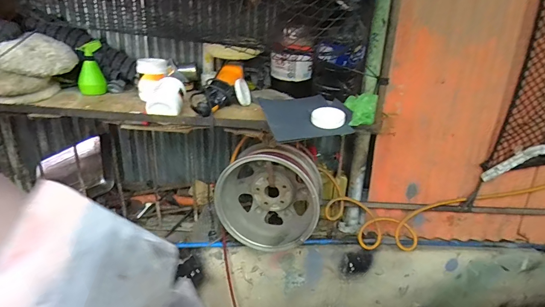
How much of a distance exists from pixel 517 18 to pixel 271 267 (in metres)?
1.342

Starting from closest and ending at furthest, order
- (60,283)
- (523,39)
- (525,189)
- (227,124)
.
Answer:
(60,283) < (227,124) < (523,39) < (525,189)

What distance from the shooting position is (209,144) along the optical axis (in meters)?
1.499

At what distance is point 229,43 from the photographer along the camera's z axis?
88.6 cm

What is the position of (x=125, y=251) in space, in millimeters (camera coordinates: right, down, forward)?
(-98, 65, 215)

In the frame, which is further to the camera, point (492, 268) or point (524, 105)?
point (492, 268)

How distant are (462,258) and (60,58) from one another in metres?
1.737

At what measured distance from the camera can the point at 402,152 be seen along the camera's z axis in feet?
4.402

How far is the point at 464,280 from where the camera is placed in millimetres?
1423

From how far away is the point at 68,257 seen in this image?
19.2 centimetres

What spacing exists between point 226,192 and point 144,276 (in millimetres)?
1011

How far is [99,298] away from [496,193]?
60.27 inches

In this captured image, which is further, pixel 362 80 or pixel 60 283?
pixel 362 80

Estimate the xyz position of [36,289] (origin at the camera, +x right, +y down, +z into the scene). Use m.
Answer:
(-0.126, 0.073, 0.173)

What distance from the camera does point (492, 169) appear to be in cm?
128.8

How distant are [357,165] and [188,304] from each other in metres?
1.242

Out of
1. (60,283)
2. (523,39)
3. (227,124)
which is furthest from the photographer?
(523,39)

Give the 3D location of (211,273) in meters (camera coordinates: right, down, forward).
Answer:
(-0.267, 0.521, 1.407)

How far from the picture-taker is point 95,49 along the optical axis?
1148mm

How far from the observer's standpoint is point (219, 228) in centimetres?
131.1

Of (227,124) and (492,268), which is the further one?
(492,268)

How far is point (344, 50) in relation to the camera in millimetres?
1032

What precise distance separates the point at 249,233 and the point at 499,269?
3.573 feet
